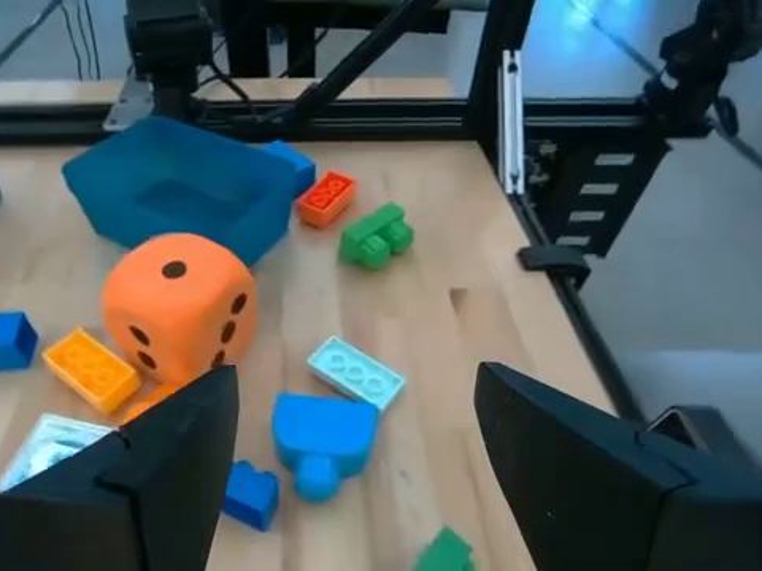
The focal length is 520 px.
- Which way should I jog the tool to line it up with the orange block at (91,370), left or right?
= left
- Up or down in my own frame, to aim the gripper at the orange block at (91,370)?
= down
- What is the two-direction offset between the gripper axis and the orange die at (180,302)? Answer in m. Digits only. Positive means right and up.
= -0.089, -0.060
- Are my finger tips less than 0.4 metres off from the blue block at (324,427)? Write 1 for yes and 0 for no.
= 1
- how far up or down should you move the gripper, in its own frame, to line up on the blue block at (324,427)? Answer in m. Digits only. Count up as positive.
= -0.129
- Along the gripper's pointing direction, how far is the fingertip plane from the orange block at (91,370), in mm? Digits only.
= 217
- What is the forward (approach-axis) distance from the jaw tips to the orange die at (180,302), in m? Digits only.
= 0.200
